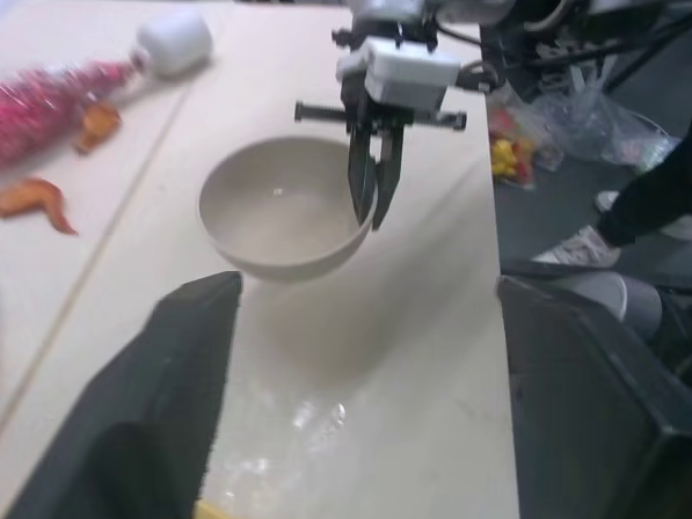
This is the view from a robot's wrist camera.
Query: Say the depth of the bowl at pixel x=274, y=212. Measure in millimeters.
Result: 366 millimeters.
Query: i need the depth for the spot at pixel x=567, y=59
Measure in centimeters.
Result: 33.9 centimeters.
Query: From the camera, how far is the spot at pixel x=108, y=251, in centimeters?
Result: 44.5 centimeters.
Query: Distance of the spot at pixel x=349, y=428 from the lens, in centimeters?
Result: 35.0 centimeters.
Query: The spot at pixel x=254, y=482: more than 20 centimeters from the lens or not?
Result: Yes.
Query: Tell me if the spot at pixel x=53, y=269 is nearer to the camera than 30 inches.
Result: Yes.
